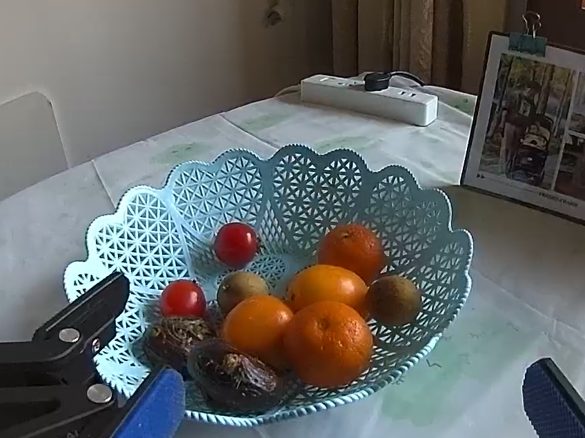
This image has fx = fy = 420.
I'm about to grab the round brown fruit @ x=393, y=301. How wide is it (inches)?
approx. 1.1 inches
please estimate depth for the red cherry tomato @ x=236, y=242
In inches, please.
approx. 10.3 inches
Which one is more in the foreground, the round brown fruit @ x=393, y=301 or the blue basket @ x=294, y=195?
the round brown fruit
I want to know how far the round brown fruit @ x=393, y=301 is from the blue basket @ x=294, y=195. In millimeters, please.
approx. 132 millimeters
